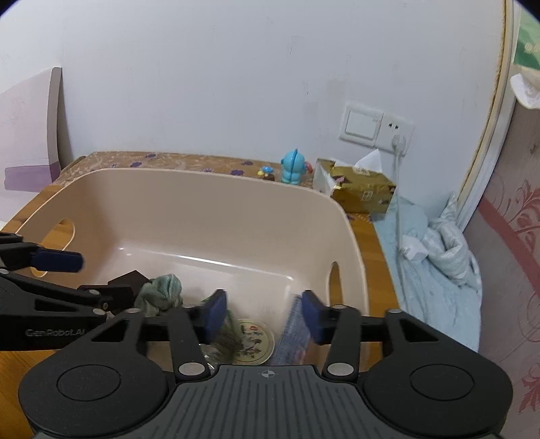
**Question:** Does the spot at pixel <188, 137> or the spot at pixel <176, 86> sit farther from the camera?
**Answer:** the spot at pixel <188, 137>

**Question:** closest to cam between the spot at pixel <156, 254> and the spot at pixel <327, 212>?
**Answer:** the spot at pixel <327, 212>

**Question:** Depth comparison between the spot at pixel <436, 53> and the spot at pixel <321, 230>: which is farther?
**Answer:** the spot at pixel <436, 53>

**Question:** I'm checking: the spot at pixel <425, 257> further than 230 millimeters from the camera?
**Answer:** yes

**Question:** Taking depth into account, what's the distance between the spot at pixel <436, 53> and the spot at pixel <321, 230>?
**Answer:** about 529 millimeters

